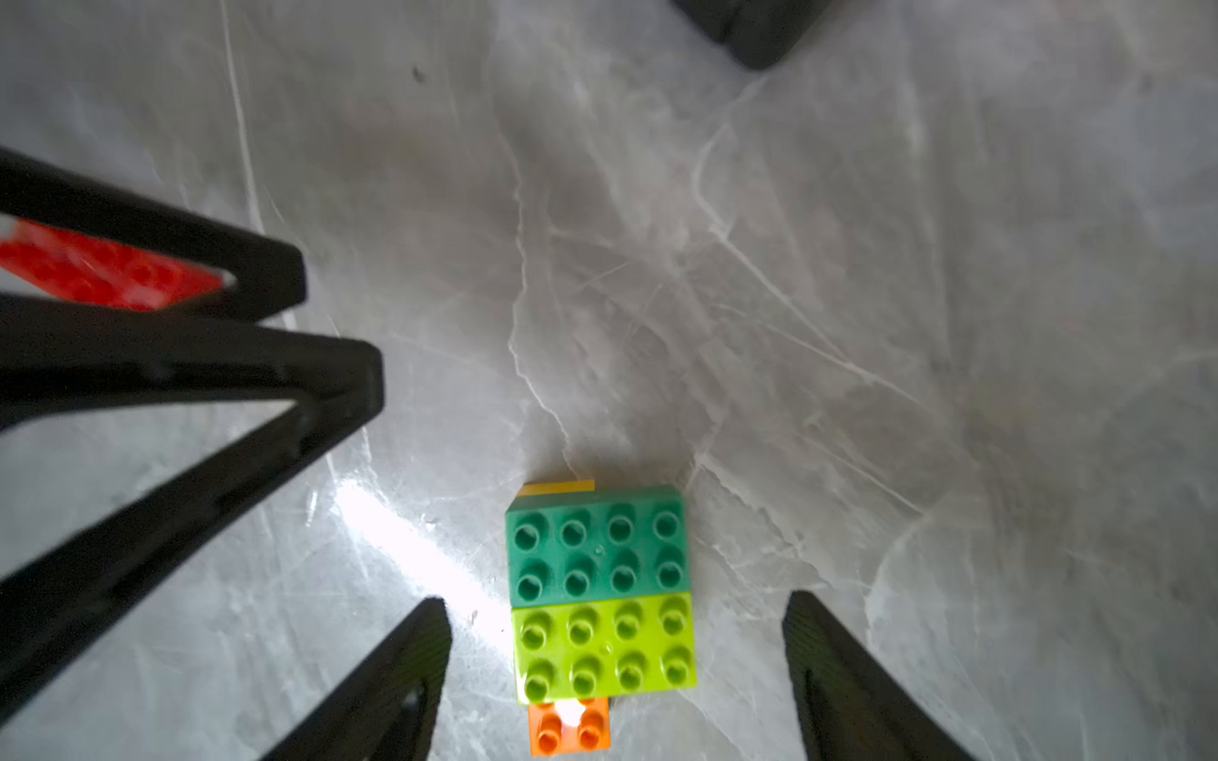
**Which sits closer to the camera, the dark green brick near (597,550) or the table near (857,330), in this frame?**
The dark green brick.

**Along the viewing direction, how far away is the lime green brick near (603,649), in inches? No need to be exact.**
6 in.

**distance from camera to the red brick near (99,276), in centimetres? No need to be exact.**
16 cm.

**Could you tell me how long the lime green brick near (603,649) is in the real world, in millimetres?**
63 mm.

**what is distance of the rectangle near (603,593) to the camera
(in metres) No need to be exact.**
0.15 m.

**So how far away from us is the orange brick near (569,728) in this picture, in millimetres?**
164 mm.

